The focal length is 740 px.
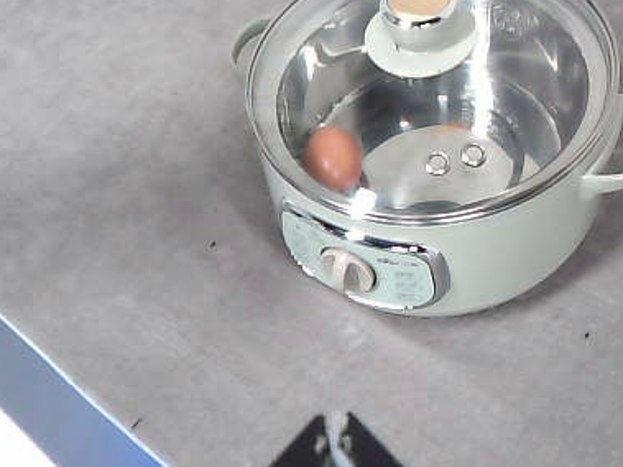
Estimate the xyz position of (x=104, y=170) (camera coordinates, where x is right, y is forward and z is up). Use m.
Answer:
(-0.183, 0.671, 0.055)

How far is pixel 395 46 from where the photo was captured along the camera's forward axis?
1.521ft

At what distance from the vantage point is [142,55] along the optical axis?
2.448 ft

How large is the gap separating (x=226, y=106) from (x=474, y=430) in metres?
0.372

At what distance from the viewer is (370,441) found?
0.375ft

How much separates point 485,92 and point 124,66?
0.359 m

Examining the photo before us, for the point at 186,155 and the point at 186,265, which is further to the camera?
the point at 186,155

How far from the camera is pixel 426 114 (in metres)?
0.606

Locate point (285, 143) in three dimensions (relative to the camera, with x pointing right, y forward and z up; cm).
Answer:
(-1.7, 49.7, 5.9)

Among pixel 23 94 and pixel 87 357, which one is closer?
pixel 87 357

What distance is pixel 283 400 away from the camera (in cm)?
52.2

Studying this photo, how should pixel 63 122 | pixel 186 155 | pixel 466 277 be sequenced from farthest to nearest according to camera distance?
pixel 63 122 → pixel 186 155 → pixel 466 277

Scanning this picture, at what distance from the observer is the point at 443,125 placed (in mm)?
608

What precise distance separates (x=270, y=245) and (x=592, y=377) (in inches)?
10.33

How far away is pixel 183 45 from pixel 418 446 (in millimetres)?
459

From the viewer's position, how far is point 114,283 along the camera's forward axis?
1.972 ft

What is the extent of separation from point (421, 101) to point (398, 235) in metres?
0.196

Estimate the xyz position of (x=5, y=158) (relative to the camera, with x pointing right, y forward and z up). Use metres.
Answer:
(-0.279, 0.697, 0.067)

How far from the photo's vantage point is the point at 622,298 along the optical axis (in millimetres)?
522

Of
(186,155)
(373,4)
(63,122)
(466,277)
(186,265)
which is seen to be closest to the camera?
(466,277)

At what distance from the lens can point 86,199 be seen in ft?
2.149

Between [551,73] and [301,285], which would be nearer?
[551,73]

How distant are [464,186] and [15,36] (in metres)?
0.501
